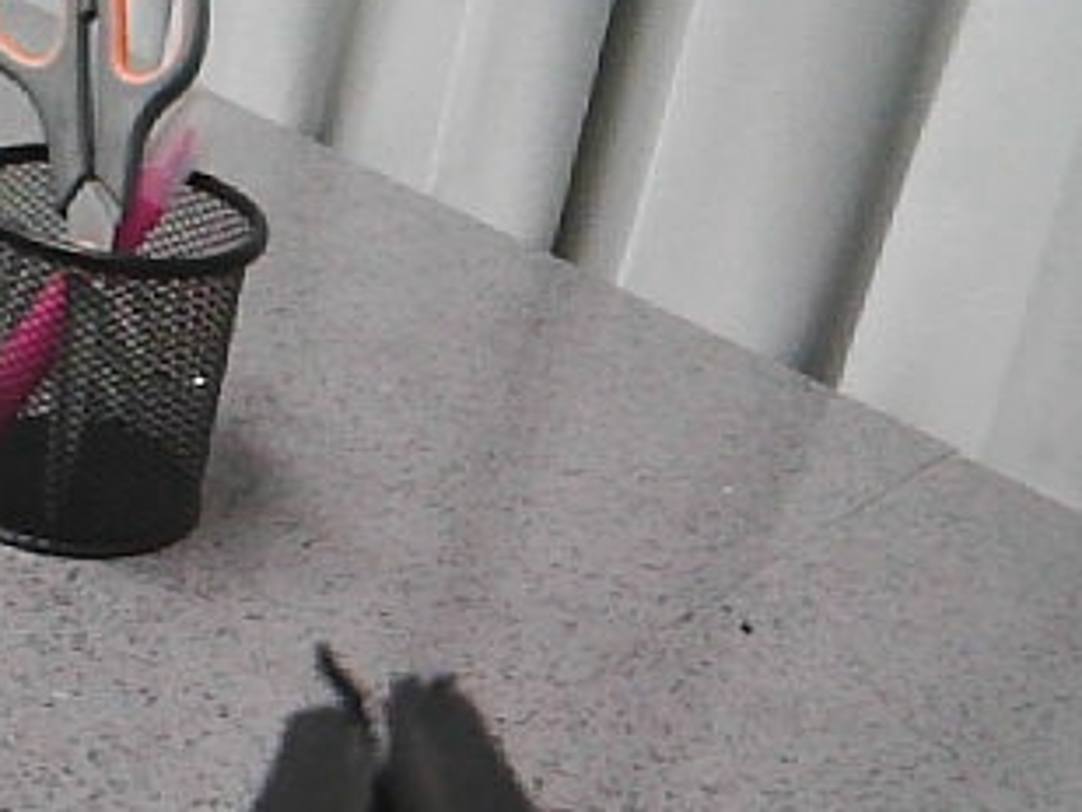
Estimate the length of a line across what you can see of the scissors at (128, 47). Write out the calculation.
Real span ≈ 6.0 cm
Opposite edges: (28, 97), (209, 7)
Span in the image = √((209 - 28)² + (97 - 7)²) = 202 px
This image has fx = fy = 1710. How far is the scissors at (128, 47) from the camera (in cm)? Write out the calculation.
Depth = focal length · real span / span in the image = 1710 · 6.0 / 202 = 50.8 cm
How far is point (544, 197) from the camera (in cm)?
84.0
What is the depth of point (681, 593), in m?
0.560
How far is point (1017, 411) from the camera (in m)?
0.712
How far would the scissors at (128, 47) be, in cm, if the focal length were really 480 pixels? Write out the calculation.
Depth = focal length · real span / span in the image = 480 · 6.0 / 202 = 14.3 cm
